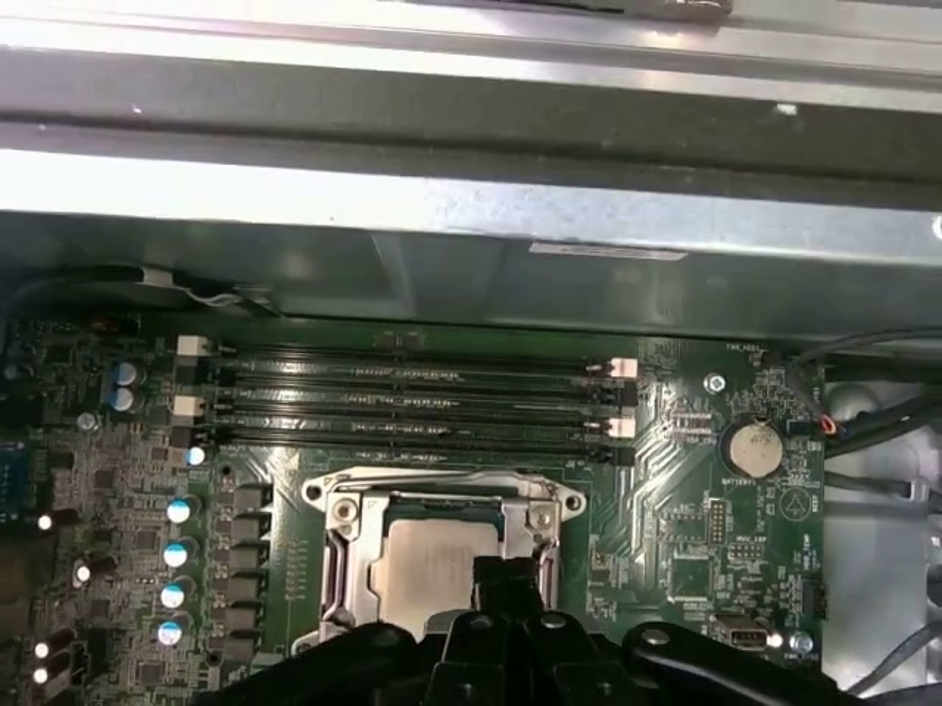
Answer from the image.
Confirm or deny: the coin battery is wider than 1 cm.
Yes
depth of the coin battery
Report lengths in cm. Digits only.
21.2
